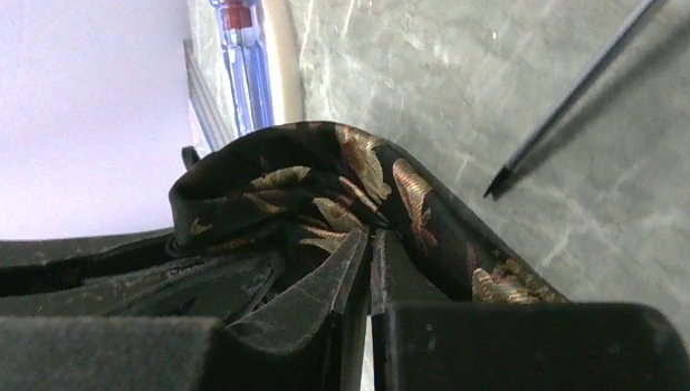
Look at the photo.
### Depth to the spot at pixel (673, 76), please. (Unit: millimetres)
66 millimetres

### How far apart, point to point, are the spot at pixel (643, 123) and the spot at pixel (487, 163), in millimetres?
42 millimetres

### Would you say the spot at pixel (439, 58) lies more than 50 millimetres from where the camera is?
Yes

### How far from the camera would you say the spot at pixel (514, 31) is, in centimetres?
9.4 centimetres

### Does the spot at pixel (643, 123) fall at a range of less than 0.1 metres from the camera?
Yes

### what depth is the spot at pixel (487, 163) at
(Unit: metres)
0.112 metres

